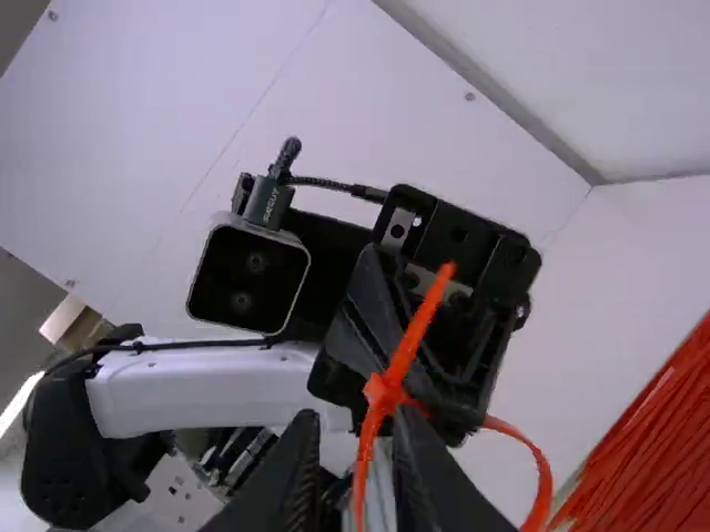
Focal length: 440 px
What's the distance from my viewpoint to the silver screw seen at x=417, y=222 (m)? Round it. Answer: 0.19 metres
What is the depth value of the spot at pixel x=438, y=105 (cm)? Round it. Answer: 81 centimetres
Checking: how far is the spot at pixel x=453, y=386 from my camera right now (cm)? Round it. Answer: 12 centimetres
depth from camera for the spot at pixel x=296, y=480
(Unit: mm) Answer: 65 millimetres
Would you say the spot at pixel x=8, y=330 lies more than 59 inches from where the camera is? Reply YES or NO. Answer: YES
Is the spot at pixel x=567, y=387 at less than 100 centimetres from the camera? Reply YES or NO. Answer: YES
